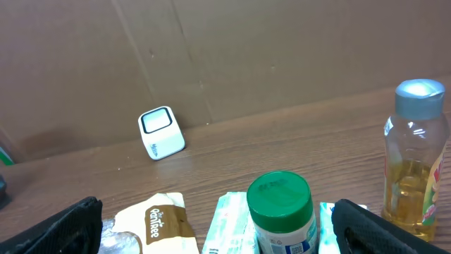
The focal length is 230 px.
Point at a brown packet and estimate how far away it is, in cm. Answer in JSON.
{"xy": [153, 219], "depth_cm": 33.1}
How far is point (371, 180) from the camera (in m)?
0.32
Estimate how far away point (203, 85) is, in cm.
61.6
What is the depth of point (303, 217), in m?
0.21
